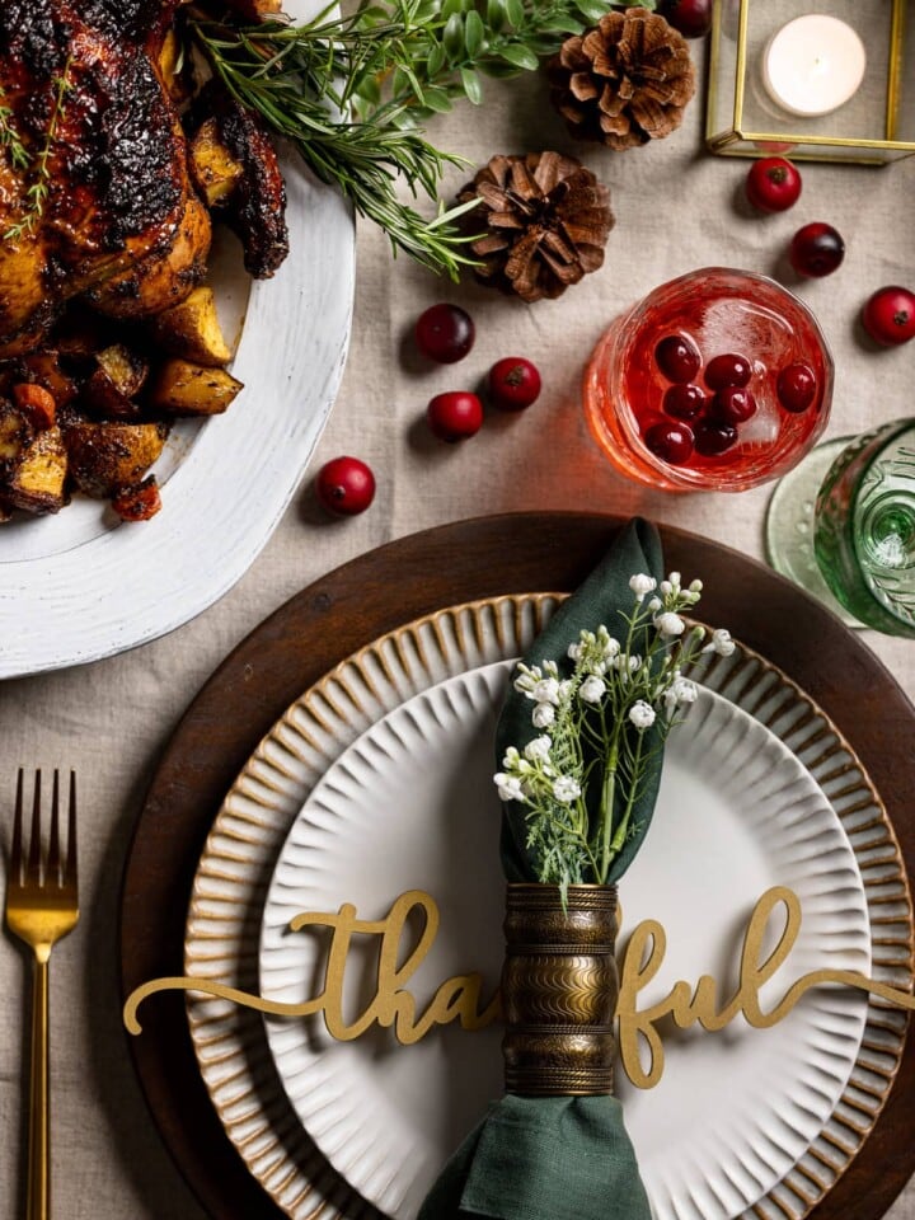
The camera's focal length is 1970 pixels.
Along the viewing direction, how far away is the cranberry cocktail glass at (x=709, y=384) in cm? Leave out the unit.
70.6
Tell me if the roasted vegetable at (x=111, y=453) is wider than 2 cm. Answer yes or no.
yes
Before I do anything, I need to know how wide the pine cone at (x=536, y=223) is. Report lengths in cm. Leave out the unit.
5.2
What width must the gripper clear to close on the brass napkin ring at (x=558, y=991) in cm? Leave out the unit.
3.9
